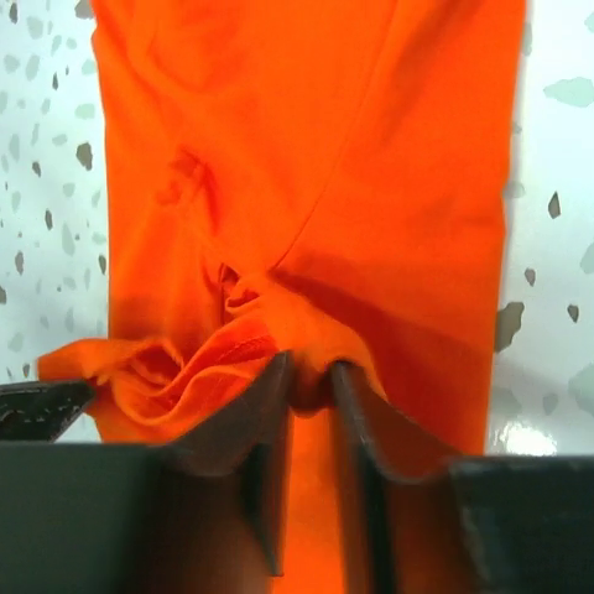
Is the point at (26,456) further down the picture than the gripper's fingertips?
Yes
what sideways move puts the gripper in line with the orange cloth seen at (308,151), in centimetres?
Left by 0.1 cm
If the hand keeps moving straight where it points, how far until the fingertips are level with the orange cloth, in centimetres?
9.9 cm
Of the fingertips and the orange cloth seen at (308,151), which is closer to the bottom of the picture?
The fingertips
